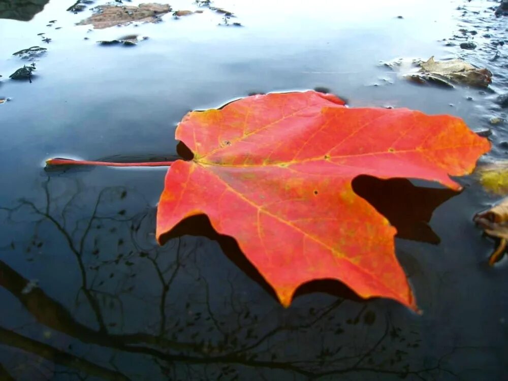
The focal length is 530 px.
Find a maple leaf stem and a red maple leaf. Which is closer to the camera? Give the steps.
Maple leaf stem: pixel (104, 163), depth ≈ 18.7 cm
Red maple leaf: pixel (309, 183), depth ≈ 15.9 cm
Depths: 15.9 < 18.7
Closer: red maple leaf
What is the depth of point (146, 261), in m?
0.160
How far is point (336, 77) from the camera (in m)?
0.257
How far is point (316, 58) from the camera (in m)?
0.279
